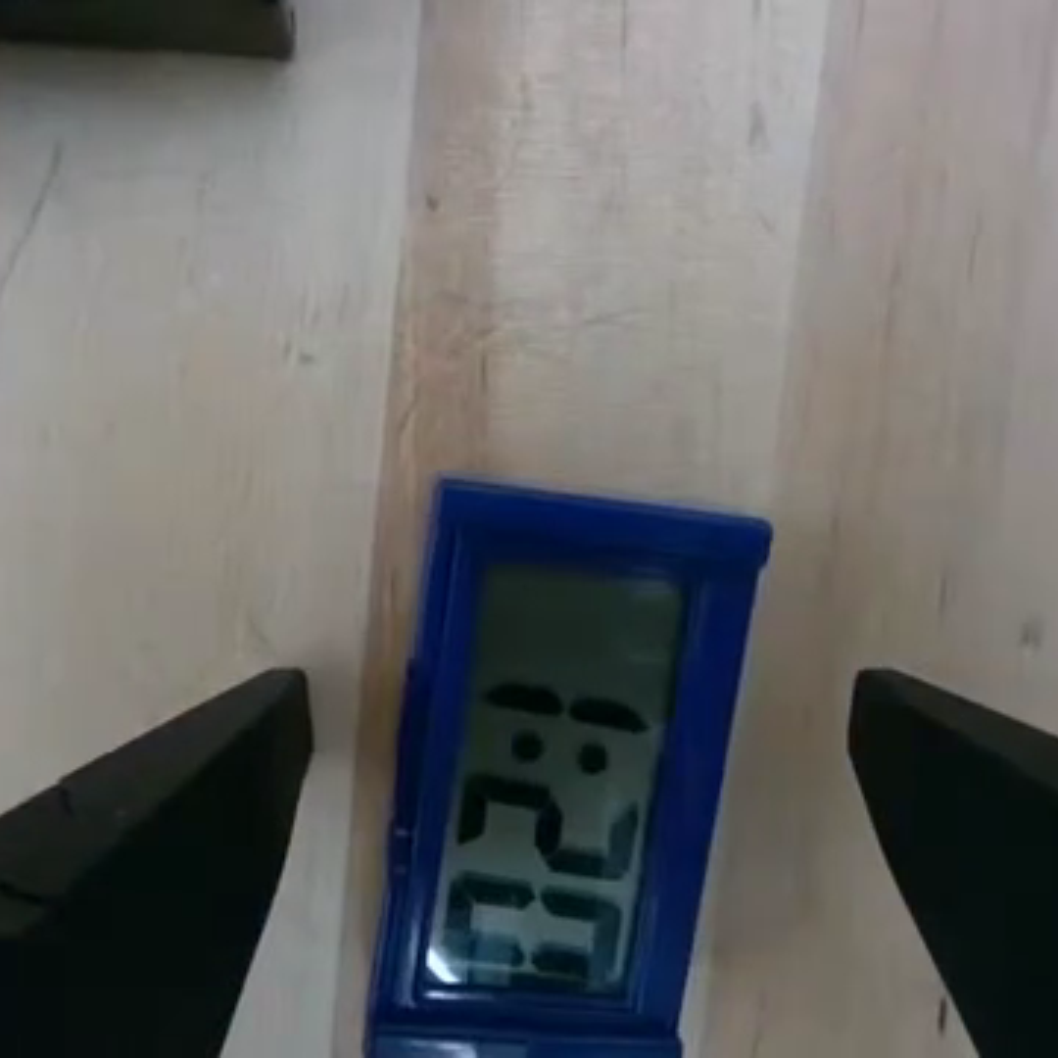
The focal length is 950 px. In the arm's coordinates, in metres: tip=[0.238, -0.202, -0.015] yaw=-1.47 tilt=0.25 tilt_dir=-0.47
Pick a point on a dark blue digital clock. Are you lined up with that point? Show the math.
Dark blue digital clock: pixel (589, 592)
Where the gripper would land: (584, 703)
Error right in the image ≈ -0.004 m
Error up in the image ≈ 0.017 m
Image right, in the arm's axes = (cos(yaw), sin(yaw)) = (cos(-1.47), sin(-1.47)) = (0.101, -0.995)
Image up, in the arm's axes = (-sin(yaw), cos(yaw)) = (0.995, 0.101)
Move = error right × image right + error up × image up = -0.004 × (0.101, -0.995) + 0.017 × (0.995, 0.101) = (0.017, 0.006) m
New position = tip + move = (0.238, -0.202) + (0.017, 0.006) = (0.255, -0.196) m
Distance to move = √(0.017² + 0.006²) = 0.018 m
Lined up (within 0.02 m)? 0.018 < 0.02, so yes
